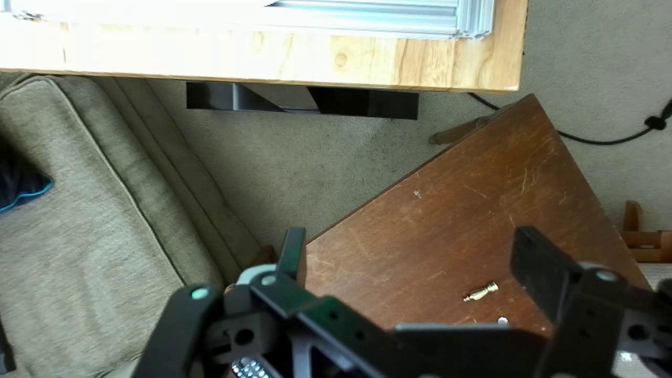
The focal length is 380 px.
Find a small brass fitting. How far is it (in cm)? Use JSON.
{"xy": [479, 293], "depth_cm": 61.1}
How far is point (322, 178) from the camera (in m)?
1.14
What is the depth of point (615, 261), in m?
0.61
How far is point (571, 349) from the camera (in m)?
0.08
